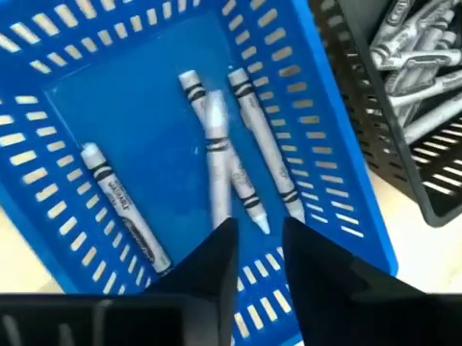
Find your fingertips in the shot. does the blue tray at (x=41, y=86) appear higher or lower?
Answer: Higher
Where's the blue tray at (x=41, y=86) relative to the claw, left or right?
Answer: Left
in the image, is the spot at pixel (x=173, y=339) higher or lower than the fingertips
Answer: Lower
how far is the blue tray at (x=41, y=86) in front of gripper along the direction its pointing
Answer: Approximately 3.6 cm
